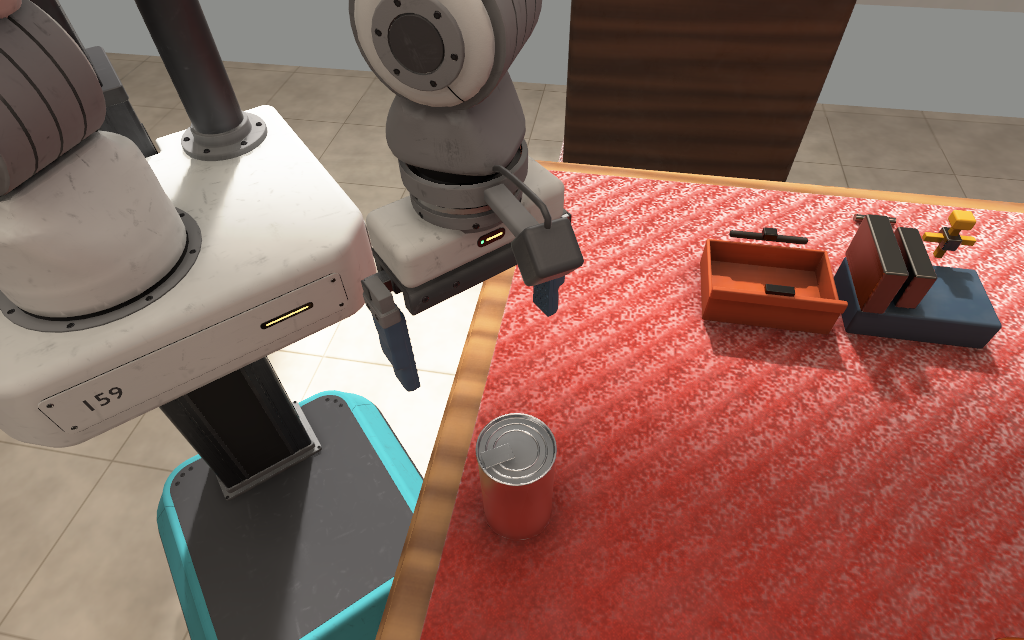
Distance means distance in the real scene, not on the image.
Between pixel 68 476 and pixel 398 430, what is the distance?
77.0cm

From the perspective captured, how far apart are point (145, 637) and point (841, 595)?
1259mm

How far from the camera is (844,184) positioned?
81.69 inches

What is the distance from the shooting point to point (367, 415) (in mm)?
1199

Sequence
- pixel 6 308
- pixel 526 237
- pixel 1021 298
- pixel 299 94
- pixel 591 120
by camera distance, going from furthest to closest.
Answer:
pixel 299 94 > pixel 591 120 > pixel 1021 298 > pixel 6 308 > pixel 526 237

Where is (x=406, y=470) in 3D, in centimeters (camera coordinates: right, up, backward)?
(-20.1, -28.7, -113.4)

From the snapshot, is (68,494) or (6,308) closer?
(6,308)

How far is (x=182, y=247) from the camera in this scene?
524 millimetres

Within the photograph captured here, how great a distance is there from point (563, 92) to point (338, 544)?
82.68 inches

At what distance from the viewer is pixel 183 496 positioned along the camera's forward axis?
1.068 m

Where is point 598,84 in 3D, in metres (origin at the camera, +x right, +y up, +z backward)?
(0.164, 0.445, -1.125)

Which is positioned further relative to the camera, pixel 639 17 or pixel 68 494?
pixel 68 494

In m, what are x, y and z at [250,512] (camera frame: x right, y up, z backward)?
(-0.459, -0.338, -1.045)

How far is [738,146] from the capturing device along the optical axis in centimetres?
116.8

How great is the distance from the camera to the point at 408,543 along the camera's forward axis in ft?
1.756

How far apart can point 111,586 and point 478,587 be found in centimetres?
112.8

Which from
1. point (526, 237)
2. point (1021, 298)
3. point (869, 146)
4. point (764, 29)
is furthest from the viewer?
point (869, 146)

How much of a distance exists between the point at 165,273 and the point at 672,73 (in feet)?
3.020

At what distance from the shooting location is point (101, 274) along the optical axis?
18.19 inches

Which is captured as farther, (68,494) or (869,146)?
(869,146)

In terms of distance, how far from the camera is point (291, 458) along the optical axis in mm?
1099

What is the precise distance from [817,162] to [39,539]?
2537mm

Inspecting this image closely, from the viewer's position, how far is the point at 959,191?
6.683ft
